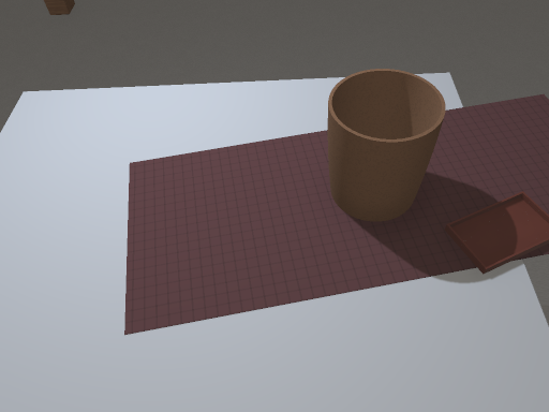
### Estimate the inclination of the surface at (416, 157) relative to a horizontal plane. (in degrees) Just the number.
88

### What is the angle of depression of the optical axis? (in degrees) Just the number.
51

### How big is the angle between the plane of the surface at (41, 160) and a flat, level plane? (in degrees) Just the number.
0

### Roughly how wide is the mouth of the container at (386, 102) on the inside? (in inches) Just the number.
5

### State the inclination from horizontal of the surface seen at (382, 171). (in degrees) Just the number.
88

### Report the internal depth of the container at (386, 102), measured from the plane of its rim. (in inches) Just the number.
6

